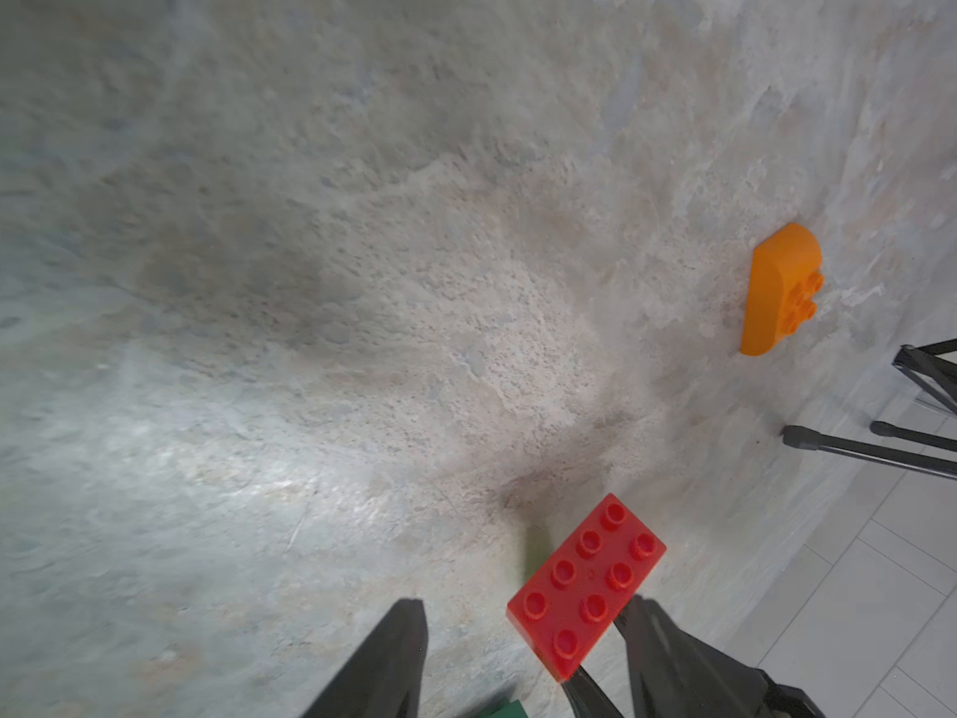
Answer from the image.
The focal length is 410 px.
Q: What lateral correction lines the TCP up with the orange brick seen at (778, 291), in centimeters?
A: 12.3 to the right
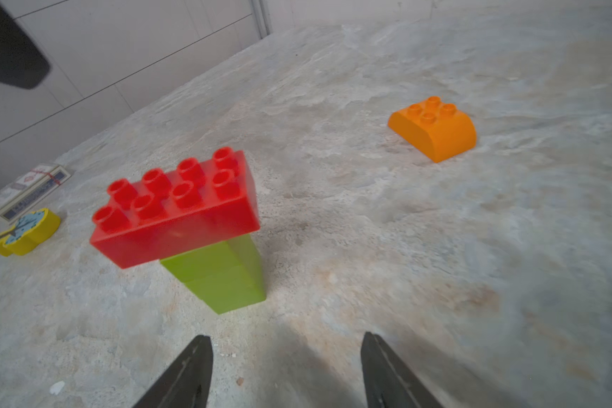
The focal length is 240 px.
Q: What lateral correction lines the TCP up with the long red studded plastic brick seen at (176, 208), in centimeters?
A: 4.1 to the left
